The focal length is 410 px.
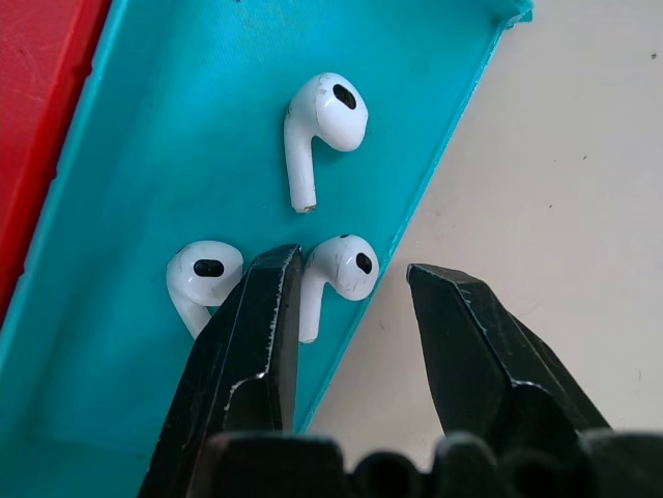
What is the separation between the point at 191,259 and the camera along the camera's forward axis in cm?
8.8

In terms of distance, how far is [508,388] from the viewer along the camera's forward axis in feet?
0.202

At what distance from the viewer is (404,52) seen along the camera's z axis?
0.098 metres

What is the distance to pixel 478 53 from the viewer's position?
10.3cm

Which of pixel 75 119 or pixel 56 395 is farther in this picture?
pixel 56 395

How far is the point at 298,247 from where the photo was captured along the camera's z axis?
100 mm

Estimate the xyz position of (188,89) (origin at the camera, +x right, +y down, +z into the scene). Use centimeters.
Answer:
(-3.0, -3.4, 8.9)

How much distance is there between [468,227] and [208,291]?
0.238 ft

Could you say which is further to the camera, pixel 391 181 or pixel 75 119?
pixel 391 181

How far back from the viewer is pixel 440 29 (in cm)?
9.9

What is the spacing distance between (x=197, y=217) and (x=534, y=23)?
0.099m

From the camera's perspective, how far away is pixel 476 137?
0.110m

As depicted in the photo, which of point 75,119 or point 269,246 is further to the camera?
point 269,246

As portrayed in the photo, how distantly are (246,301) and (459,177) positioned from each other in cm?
6.8

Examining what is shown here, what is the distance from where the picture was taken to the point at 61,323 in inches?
3.59

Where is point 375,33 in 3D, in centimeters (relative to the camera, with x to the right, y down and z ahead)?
(1.1, -5.0, 9.6)

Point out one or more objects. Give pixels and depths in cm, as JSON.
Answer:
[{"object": "shallow teal plastic tray", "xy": [155, 156], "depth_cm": 9.0}]

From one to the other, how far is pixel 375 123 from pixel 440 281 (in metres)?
0.041
